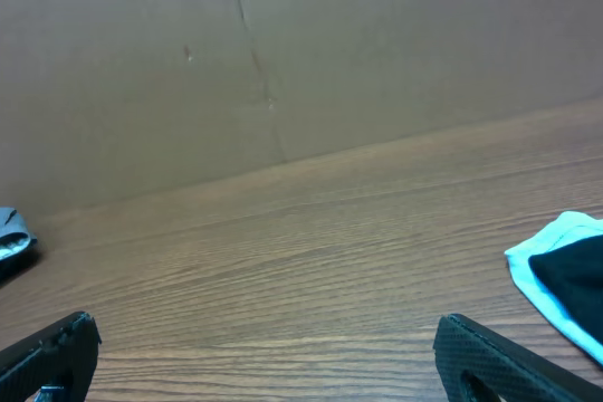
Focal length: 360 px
1. how far is the black fabric located at (580, 269) in front of gripper along the direction its pointing
A) 0.102 m B) 0.154 m
B
2. what's the side-to-side gap from the fingers to the black fabric located at (580, 269)
A) right 0.235 m B) left 0.235 m
A
